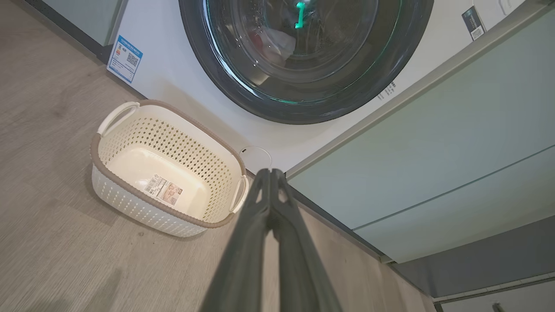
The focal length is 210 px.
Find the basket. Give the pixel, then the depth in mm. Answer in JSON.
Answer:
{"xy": [167, 171], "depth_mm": 565}

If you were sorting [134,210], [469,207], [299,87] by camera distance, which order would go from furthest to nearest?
[469,207] > [299,87] > [134,210]

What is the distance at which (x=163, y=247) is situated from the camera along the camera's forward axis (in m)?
0.465

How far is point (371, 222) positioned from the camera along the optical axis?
876 mm

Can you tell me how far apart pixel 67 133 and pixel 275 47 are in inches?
19.99

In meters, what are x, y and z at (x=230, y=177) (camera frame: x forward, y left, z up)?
(0.569, 0.119, -0.075)

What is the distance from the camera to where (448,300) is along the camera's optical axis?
130.4cm

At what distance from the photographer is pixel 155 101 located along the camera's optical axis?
48.2cm

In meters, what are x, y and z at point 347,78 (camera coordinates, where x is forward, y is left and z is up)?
(0.477, -0.163, 0.161)

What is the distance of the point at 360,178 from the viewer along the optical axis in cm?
71.9

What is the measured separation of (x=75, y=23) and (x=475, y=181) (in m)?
1.257

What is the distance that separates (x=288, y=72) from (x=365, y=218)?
67.4cm

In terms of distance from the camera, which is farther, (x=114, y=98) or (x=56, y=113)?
(x=114, y=98)

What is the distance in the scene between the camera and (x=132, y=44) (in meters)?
0.525

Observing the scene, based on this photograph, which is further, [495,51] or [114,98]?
[114,98]

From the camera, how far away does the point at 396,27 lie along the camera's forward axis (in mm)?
404

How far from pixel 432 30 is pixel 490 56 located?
0.160m

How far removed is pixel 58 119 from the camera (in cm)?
46.1
